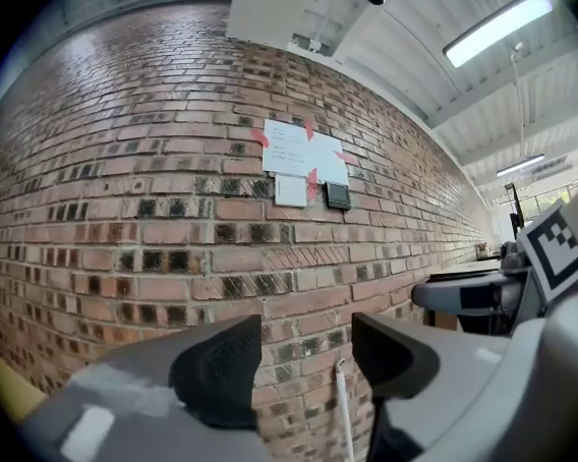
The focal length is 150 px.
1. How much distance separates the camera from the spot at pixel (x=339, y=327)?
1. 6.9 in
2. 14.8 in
2. 14.8 in
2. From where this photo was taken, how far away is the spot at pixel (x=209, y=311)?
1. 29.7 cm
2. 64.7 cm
1. 29.7 cm
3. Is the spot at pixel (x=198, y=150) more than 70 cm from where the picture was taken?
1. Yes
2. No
2. No
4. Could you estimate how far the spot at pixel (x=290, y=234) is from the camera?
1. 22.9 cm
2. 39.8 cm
2. 39.8 cm
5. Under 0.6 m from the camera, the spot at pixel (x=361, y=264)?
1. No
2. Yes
2. Yes
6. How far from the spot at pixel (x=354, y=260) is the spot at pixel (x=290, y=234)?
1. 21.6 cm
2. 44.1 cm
1. 21.6 cm
